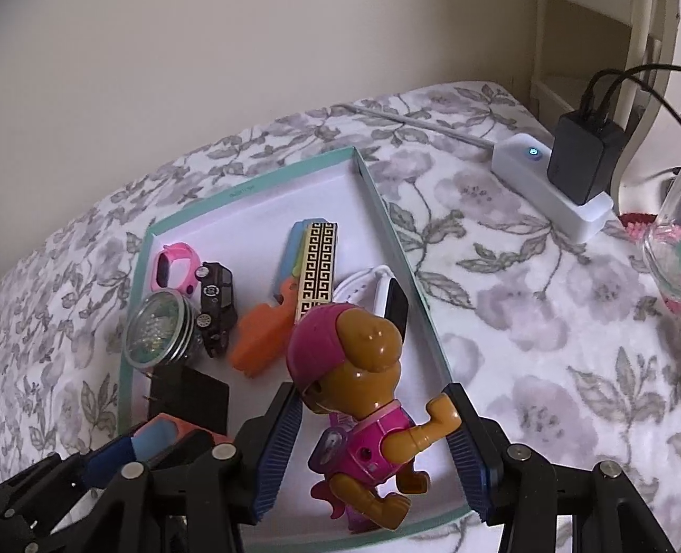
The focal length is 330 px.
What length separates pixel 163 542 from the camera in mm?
49

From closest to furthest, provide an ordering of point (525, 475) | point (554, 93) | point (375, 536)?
point (525, 475)
point (375, 536)
point (554, 93)

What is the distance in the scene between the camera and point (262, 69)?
384 mm

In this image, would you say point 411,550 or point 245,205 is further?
point 245,205

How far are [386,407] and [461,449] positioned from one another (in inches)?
1.09

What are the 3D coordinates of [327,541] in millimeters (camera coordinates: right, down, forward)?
(-11, 142, 133)

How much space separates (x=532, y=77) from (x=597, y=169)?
355 mm

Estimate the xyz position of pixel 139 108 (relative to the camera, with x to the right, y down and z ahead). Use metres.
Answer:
(-0.318, -0.268, 0.387)

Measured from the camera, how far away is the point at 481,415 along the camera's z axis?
0.164 m

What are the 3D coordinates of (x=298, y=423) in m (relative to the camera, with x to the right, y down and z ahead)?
(-0.016, 0.053, 0.108)

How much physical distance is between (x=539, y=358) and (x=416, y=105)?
341mm

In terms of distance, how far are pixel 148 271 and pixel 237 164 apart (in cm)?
17.3

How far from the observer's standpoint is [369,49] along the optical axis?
1.227 ft

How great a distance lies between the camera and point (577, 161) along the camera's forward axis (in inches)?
6.89

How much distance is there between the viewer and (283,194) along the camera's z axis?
12.20 inches

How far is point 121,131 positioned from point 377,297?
51.4 centimetres

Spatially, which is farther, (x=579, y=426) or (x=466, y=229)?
(x=466, y=229)

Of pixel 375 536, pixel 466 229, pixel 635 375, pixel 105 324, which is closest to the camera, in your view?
pixel 375 536

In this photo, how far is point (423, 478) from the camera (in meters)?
0.096

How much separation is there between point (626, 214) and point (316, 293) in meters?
0.296

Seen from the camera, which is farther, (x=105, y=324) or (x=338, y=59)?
(x=338, y=59)

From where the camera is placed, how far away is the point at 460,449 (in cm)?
8.3

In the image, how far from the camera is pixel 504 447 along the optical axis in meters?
0.070
